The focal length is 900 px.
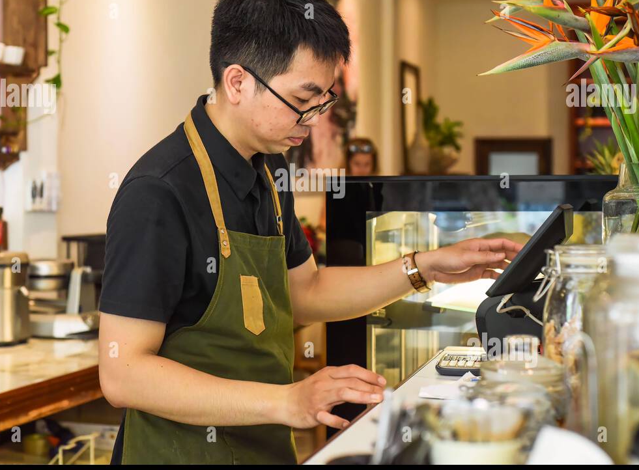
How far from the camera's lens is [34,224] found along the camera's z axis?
336cm

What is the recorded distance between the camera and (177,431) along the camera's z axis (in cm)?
157

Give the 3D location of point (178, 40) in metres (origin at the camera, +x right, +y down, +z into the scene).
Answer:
(-0.68, -0.93, 4.29)

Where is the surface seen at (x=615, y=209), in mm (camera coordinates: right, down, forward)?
(403, -34, 1235)

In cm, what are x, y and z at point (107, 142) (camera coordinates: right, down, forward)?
(-90, -39, 383)

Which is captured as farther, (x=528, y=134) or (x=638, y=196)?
(x=528, y=134)

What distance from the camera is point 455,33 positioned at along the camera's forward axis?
10.4m

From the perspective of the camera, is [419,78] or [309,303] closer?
[309,303]

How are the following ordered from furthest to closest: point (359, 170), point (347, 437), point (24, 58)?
point (359, 170)
point (24, 58)
point (347, 437)

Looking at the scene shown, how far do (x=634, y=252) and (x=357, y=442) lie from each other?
0.35 meters

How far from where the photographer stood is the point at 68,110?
355 cm

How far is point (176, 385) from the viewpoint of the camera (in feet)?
4.49

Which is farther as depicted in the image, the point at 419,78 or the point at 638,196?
the point at 419,78

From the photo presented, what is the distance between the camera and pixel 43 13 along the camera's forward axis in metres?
3.26

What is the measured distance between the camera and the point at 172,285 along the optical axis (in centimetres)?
148

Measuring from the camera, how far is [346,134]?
6.54 m

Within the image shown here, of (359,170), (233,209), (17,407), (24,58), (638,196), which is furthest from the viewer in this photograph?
(359,170)

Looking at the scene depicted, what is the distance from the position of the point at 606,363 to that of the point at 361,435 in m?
0.30

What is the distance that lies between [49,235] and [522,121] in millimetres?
7784

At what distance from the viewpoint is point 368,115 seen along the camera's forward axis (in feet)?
23.9

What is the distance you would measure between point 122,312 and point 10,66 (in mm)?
2027

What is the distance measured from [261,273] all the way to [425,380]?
488 mm

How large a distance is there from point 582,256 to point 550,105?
9.69 metres
